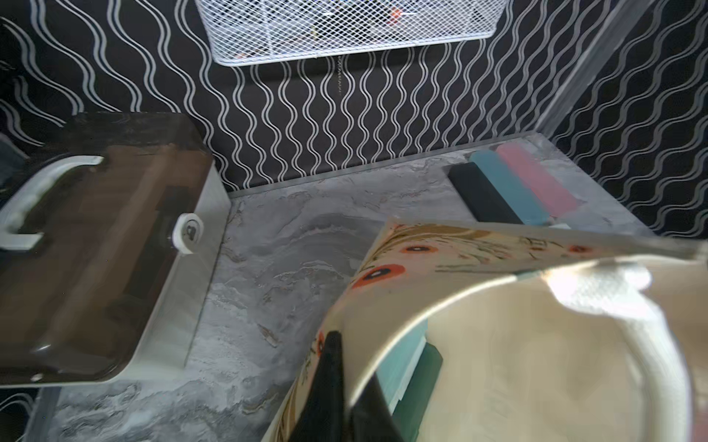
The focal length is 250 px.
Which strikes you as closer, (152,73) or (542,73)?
(152,73)

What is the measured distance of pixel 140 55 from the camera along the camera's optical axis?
37.0 centimetres

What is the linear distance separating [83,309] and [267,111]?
0.378 m

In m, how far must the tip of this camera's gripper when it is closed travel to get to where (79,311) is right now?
0.281

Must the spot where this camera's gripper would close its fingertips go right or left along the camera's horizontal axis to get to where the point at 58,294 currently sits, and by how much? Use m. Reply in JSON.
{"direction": "left", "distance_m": 0.268}

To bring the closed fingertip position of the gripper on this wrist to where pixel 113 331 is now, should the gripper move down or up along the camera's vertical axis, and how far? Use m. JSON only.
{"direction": "down", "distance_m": 0.067}

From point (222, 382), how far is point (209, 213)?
24.7 cm

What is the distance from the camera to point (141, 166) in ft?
1.057

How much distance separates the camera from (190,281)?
1.220 feet

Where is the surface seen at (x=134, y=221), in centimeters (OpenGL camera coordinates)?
(-24.6, -1.4, -28.4)

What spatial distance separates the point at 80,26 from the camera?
0.331m

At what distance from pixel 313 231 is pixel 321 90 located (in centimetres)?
26.3

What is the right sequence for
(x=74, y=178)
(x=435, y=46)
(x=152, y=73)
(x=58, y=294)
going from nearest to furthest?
1. (x=58, y=294)
2. (x=74, y=178)
3. (x=152, y=73)
4. (x=435, y=46)

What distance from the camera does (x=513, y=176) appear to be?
60.0 centimetres

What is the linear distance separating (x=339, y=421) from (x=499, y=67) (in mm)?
712

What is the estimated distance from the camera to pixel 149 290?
0.294m

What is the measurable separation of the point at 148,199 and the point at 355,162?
43.8cm

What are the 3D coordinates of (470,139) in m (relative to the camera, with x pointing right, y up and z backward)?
(0.347, 0.186, -0.703)

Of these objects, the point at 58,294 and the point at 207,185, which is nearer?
the point at 58,294

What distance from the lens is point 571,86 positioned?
0.659 meters

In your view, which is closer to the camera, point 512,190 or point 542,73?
point 512,190

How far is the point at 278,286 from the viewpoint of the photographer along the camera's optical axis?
0.449 meters

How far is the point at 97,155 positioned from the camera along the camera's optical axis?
0.321 meters

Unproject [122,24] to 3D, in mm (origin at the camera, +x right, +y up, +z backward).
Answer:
(-313, 238, -340)

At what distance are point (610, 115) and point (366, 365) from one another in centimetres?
86.5

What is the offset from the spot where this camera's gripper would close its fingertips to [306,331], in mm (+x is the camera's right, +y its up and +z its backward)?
(-70, -139, -312)

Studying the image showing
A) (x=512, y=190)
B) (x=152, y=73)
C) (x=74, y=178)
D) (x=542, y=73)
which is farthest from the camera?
(x=542, y=73)
